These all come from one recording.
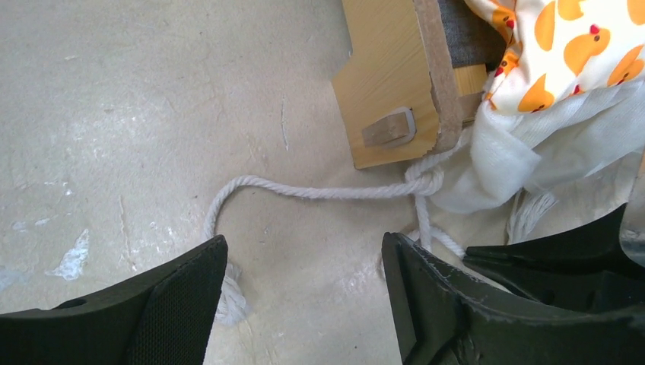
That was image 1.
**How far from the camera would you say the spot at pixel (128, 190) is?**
~0.190 metres

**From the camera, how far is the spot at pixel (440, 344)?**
~0.083 metres

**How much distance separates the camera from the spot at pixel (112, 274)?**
~0.188 metres

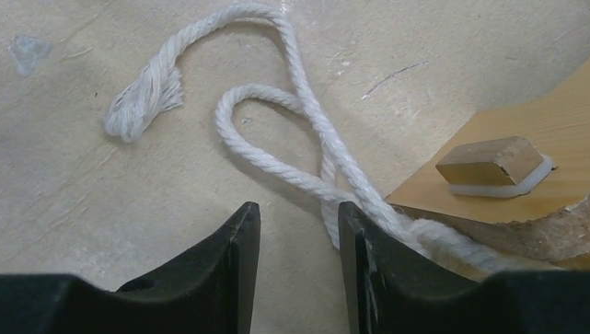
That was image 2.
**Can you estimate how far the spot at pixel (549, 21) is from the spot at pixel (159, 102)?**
~0.186 metres

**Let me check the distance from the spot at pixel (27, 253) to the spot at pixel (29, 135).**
~0.050 metres

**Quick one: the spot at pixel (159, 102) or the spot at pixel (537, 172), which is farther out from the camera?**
the spot at pixel (159, 102)

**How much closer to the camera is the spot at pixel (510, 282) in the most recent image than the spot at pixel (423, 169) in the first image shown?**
0.127 metres

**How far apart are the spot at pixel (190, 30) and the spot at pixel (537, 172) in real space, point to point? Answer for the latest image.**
~0.145 metres

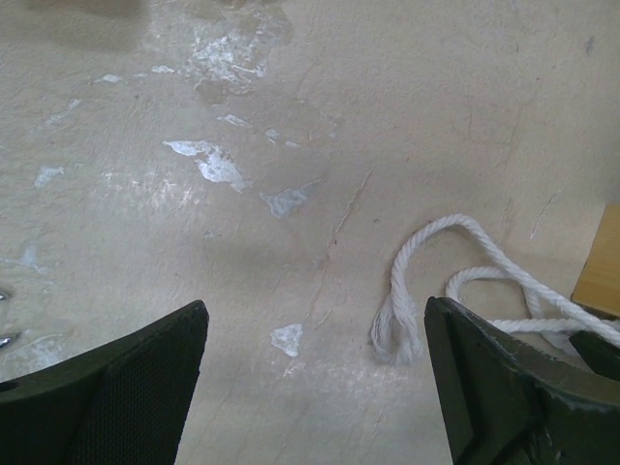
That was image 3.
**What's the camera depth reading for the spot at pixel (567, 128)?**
~0.225 metres

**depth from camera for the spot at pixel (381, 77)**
~0.209 metres

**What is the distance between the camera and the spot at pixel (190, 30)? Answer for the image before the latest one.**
~0.173 metres

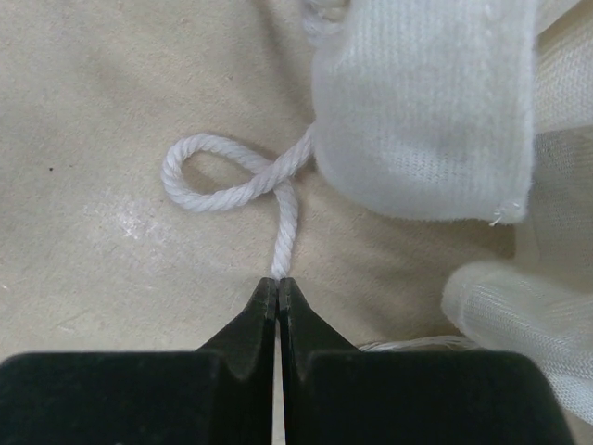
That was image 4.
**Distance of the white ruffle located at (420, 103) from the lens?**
~0.058 metres

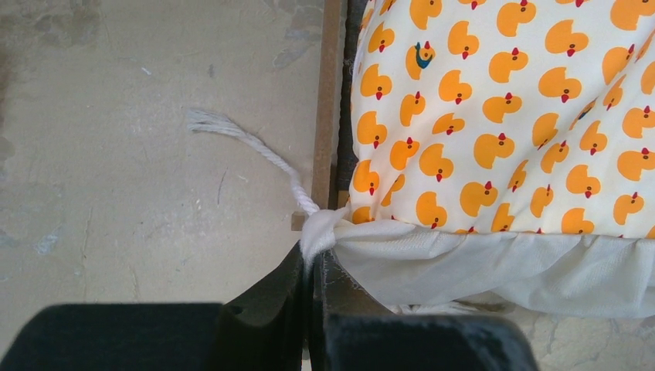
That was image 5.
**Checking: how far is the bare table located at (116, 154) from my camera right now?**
~0.270 metres

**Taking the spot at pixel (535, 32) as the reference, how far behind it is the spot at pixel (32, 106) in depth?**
~0.117 metres

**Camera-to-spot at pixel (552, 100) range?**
~0.148 metres

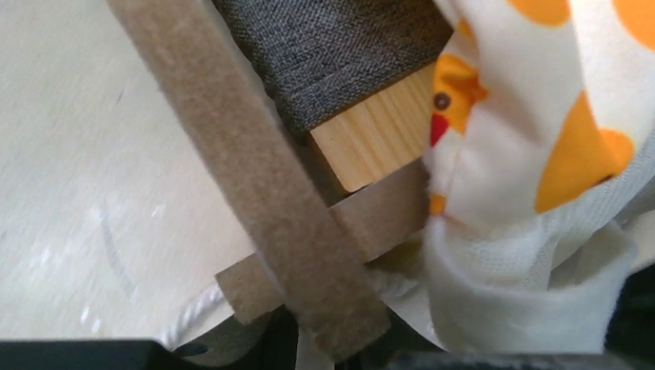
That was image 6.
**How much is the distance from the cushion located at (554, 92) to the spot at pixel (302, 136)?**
~0.053 metres

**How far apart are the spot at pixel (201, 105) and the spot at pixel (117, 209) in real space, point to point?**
~0.099 metres

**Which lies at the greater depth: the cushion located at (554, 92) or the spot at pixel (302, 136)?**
the spot at pixel (302, 136)

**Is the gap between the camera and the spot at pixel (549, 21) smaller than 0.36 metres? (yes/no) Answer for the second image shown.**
yes

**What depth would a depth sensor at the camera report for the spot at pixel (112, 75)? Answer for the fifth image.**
~0.271 metres

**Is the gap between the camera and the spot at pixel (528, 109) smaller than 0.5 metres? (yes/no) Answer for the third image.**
yes

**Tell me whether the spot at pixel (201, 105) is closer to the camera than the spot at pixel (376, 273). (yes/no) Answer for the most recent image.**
yes

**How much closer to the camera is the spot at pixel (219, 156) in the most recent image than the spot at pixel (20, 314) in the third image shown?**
0.130 metres

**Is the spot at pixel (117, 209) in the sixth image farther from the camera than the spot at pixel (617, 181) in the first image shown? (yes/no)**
no

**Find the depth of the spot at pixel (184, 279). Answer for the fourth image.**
~0.156 metres

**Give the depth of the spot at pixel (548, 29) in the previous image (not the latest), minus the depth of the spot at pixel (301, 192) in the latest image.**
0.077 metres

